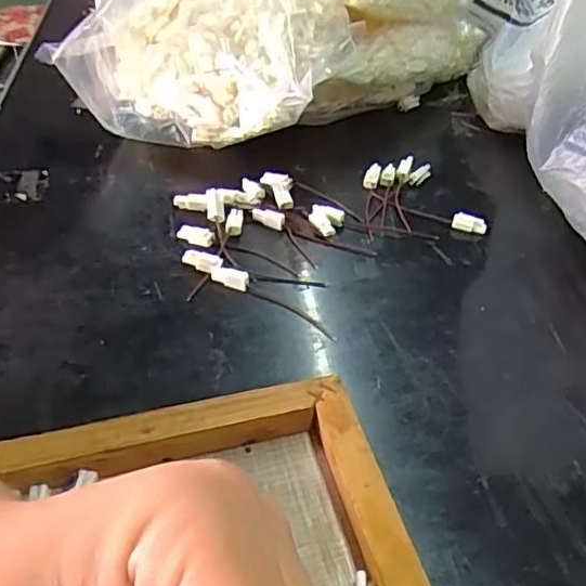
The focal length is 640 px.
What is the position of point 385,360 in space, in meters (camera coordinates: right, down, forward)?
(0.056, 0.041, 0.386)

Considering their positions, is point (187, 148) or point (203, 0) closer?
point (187, 148)

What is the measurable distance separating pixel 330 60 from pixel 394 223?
159 mm

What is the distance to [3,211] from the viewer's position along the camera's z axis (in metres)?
0.50

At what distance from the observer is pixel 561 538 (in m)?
0.30

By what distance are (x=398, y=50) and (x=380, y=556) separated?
1.589ft

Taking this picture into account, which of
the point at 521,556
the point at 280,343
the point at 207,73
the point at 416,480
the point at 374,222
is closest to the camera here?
the point at 521,556

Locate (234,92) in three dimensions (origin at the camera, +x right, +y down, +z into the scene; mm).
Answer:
(-48, -165, 532)

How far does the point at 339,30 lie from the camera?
57.0cm

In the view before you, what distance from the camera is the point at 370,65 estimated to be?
1.868 feet

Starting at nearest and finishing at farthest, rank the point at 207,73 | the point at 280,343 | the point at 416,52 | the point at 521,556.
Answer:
1. the point at 521,556
2. the point at 280,343
3. the point at 207,73
4. the point at 416,52

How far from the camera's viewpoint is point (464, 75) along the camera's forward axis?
710 mm

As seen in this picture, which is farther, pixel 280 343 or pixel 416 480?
pixel 280 343

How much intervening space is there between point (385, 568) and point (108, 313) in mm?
236

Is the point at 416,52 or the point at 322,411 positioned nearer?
the point at 322,411

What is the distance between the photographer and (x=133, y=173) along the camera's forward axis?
55.9 cm

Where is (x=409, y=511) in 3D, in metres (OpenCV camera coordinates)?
(0.057, 0.106, 0.307)

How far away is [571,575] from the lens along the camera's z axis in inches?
11.26

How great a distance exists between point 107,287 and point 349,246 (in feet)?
0.57

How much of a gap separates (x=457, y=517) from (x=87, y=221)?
0.34 meters

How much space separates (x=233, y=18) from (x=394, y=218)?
0.24m

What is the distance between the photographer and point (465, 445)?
0.34m

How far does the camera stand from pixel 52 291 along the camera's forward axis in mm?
426
